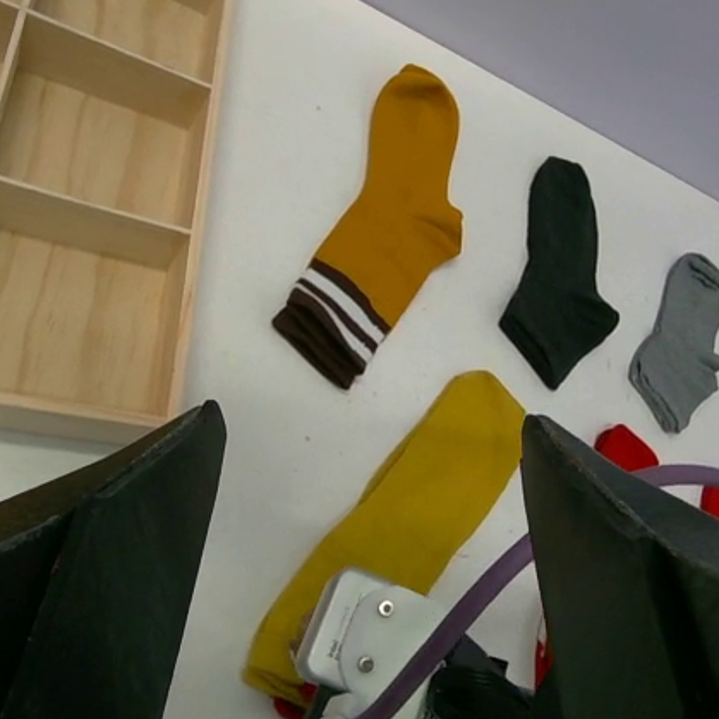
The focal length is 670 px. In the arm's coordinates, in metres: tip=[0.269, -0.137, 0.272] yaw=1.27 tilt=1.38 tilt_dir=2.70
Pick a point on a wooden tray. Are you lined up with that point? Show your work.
Wooden tray: at (35, 67)
Spot straight below the gripper: (93, 561)
Error right in the image ≈ -0.093 m
Error up in the image ≈ 0.272 m
Image right, in the arm's axes = (cos(yaw), sin(yaw)) = (cos(1.27), sin(1.27)) = (0.296, 0.955)
Image up, in the arm's axes = (-sin(yaw), cos(yaw)) = (-0.955, 0.296)
Move = error right × image right + error up × image up = -0.093 × (0.296, 0.955) + 0.272 × (-0.955, 0.296) = (-0.287, -0.008) m
New position = tip + move = (0.269, -0.137) + (-0.287, -0.008) = (-0.018, -0.145) m
Distance to move = √((-0.287)² + (-0.008)²) = 0.287 m
Lined up (within 0.02 m)? 0.287 ≥ 0.02, so no
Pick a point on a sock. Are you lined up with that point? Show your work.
Sock: at (397, 230)
Spot straight below the gripper: (93, 561)
Error right in the image ≈ 0.169 m
Error up in the image ≈ 0.261 m
Image right, in the arm's axes = (cos(yaw), sin(yaw)) = (cos(1.27), sin(1.27)) = (0.296, 0.955)
Image up, in the arm's axes = (-sin(yaw), cos(yaw)) = (-0.955, 0.296)
Move = error right × image right + error up × image up = 0.169 × (0.296, 0.955) + 0.261 × (-0.955, 0.296) = (-0.199, 0.239) m
New position = tip + move = (0.269, -0.137) + (-0.199, 0.239) = (0.070, 0.102) m
Distance to move = √((-0.199)² + 0.239²) = 0.311 m
Lined up (within 0.02 m)? 0.311 ≥ 0.02, so no
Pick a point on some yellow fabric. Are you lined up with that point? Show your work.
Yellow fabric: at (443, 477)
Spot straight below the gripper: (93, 561)
Error right in the image ≈ 0.217 m
Error up in the image ≈ 0.076 m
Image right, in the arm's axes = (cos(yaw), sin(yaw)) = (cos(1.27), sin(1.27)) = (0.296, 0.955)
Image up, in the arm's axes = (-sin(yaw), cos(yaw)) = (-0.955, 0.296)
Move = error right × image right + error up × image up = 0.217 × (0.296, 0.955) + 0.076 × (-0.955, 0.296) = (-0.008, 0.230) m
New position = tip + move = (0.269, -0.137) + (-0.008, 0.230) = (0.261, 0.093) m
Distance to move = √((-0.008)² + 0.230²) = 0.230 m
Lined up (within 0.02 m)? 0.230 ≥ 0.02, so no
